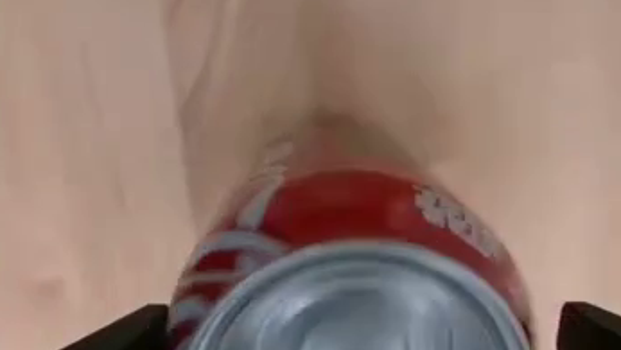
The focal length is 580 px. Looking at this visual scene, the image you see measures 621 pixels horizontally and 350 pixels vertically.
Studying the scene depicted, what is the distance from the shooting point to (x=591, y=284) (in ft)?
0.652

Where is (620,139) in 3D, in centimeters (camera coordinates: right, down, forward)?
(10.0, -1.1, 18.8)

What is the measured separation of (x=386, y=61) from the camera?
0.188 m

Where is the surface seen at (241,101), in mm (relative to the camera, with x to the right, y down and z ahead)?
(-23, -24, 194)

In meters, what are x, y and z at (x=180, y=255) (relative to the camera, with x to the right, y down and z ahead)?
(-0.047, 0.029, 0.208)

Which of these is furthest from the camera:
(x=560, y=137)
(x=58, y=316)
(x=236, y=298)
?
(x=58, y=316)

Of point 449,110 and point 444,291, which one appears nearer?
point 444,291

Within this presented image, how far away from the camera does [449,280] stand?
3.51 inches

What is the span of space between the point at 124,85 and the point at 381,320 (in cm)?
13.9

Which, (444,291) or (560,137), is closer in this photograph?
(444,291)

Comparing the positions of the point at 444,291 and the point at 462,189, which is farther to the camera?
the point at 462,189

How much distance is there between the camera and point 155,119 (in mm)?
198

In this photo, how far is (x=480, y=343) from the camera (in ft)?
0.295

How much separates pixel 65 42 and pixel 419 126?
11.9 cm

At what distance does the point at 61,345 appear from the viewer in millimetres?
220

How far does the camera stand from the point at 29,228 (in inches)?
8.28

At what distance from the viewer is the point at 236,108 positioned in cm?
19.5

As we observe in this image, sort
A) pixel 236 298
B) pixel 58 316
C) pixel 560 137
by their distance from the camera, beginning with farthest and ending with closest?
pixel 58 316, pixel 560 137, pixel 236 298

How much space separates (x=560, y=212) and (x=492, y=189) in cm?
2.5

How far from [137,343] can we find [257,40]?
4.85 inches

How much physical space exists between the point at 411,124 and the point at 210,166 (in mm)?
69

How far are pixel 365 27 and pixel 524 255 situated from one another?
0.094m

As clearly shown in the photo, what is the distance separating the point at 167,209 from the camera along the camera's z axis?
0.205m
